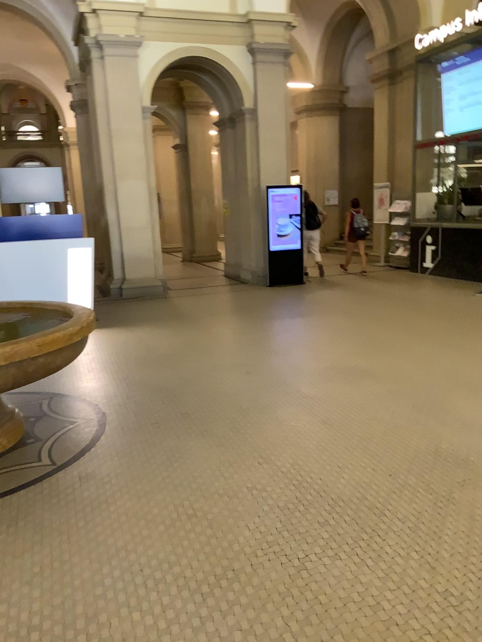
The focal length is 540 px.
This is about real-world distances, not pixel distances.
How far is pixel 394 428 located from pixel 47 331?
7.32 feet

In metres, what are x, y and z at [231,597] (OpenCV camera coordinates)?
(-0.04, 1.06, 2.05)

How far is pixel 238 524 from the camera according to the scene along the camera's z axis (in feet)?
8.22

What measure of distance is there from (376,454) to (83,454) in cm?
178

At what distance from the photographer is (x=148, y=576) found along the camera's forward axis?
2.18 metres

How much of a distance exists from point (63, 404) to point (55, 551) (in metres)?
1.87

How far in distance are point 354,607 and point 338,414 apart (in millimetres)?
1855

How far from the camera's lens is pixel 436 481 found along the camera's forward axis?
2807 millimetres

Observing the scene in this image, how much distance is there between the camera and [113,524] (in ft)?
8.41

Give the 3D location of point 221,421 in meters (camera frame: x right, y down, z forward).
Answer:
(-0.15, 0.71, 3.72)

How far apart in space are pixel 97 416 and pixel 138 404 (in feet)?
1.12

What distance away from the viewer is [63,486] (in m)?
2.94

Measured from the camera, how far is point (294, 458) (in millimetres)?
3123

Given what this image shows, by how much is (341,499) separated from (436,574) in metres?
0.63

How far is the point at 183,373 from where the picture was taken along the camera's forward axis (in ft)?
15.6

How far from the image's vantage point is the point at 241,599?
6.66 ft

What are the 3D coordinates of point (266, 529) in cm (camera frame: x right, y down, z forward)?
(11, 96, 245)

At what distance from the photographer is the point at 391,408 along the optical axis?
3807 mm
